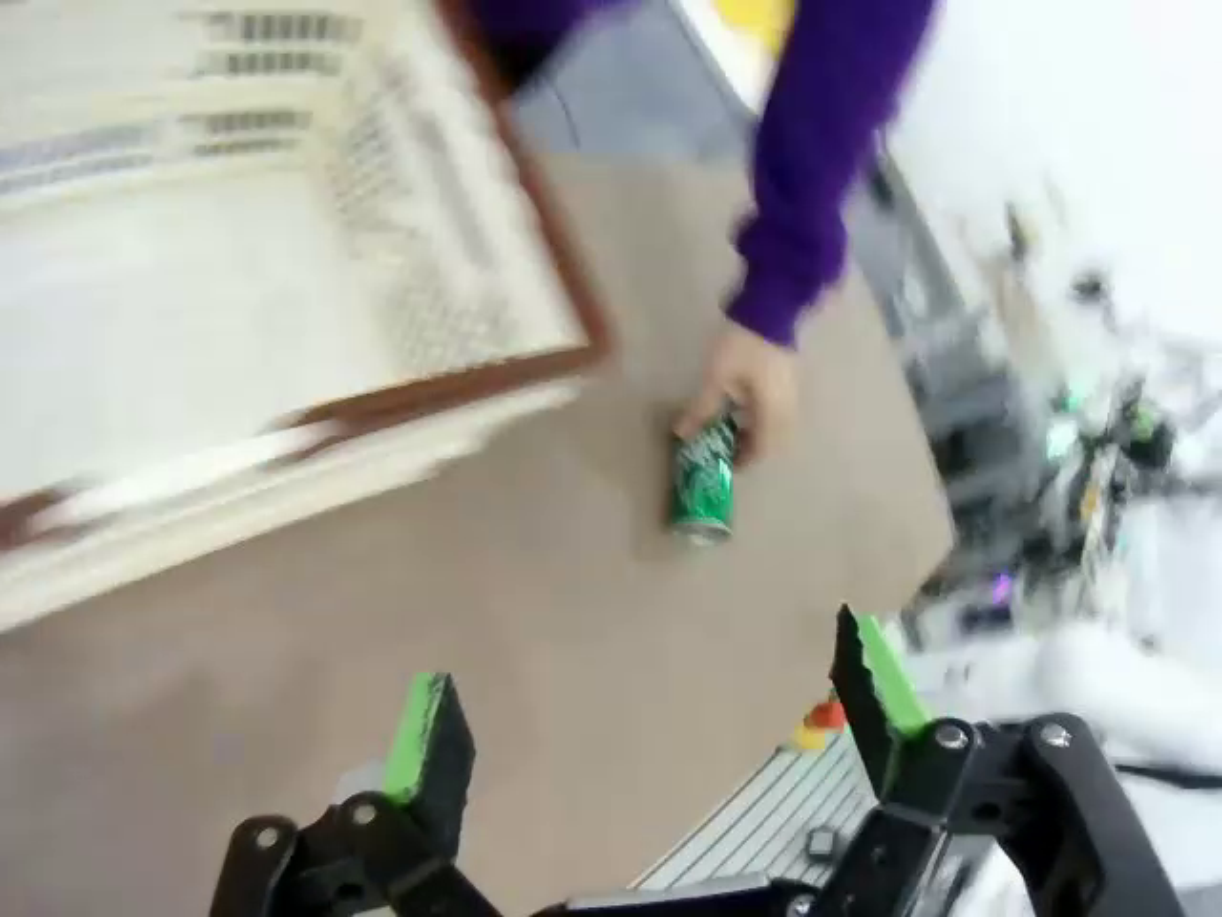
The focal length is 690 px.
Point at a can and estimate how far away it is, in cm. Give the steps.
Pixel: (705, 480)
Edge pixels: (698, 541), (706, 427)
Size in pixels = √((706 − 698)² + (541 − 427)²) = 114 px
Actual size ≈ 9.3 cm
Depth = focal length × actual size / size in pixels = 690 × 9.3 / 114 = 56.3 cm
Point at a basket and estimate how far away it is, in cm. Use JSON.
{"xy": [289, 251], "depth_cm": 41.8}
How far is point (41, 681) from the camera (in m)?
0.26
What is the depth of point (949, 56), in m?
3.11
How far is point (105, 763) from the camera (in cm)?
27.2
